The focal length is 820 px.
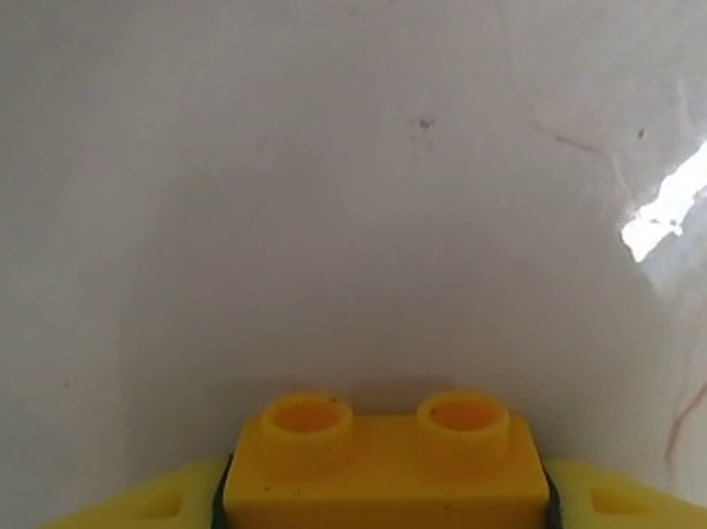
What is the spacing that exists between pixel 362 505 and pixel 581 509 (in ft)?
0.070

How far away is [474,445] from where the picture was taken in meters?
0.078

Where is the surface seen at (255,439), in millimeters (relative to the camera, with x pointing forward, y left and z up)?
(87, 10, -18)

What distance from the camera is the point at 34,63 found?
3.24 inches

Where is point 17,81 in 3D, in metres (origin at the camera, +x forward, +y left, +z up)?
(0.083, 0.034, 0.019)

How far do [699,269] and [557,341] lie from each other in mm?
17

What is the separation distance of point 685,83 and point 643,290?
0.074 feet

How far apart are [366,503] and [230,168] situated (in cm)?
3.6

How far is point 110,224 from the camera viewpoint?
0.087 meters

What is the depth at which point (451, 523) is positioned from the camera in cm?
7.6

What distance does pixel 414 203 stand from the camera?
0.086m

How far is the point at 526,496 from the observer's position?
76 mm

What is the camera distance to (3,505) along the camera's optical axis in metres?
0.099

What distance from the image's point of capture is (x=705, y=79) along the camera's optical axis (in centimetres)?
8.0

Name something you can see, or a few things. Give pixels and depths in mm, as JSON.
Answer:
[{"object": "orange-yellow brick", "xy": [383, 527], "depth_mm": 77}]
